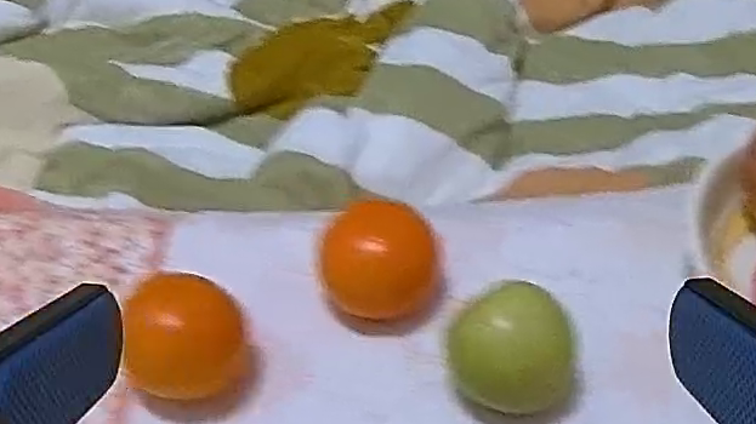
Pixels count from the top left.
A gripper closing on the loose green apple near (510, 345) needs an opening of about 5 cm.
